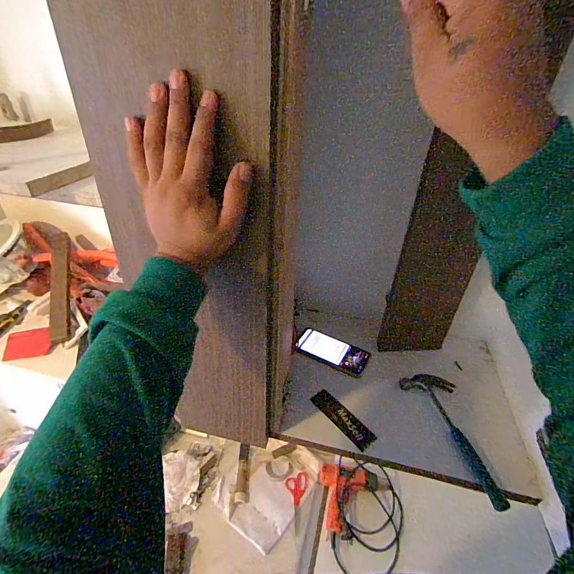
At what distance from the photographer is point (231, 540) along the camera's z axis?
98.0cm

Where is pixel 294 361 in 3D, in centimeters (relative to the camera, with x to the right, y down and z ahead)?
(1.6, 15.8, 69.3)

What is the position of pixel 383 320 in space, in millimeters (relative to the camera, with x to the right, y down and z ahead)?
(216, 75, 737)

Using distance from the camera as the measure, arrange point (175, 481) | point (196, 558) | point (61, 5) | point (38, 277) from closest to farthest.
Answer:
point (61, 5) → point (38, 277) → point (196, 558) → point (175, 481)

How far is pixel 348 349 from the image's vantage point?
743 mm

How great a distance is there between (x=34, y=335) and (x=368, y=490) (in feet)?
3.342

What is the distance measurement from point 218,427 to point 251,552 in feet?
2.109

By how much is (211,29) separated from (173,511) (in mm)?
1225

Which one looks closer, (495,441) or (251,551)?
(495,441)

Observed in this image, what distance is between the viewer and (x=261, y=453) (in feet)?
3.834

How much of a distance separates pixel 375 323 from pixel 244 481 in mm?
753

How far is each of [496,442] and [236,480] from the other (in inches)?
31.77

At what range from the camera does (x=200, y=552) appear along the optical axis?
961 mm

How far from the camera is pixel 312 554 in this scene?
0.928 m

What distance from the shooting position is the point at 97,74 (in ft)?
1.021

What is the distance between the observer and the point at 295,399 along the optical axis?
63.1 cm

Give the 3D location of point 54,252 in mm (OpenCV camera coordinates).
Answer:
(-581, -85, 821)

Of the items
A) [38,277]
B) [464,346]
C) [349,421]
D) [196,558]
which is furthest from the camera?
[196,558]

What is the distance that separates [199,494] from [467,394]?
2.873 feet

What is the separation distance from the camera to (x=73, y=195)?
44.7 cm

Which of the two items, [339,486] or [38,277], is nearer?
[38,277]

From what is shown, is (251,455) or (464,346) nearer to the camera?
(464,346)

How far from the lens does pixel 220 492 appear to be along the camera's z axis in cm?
106.5
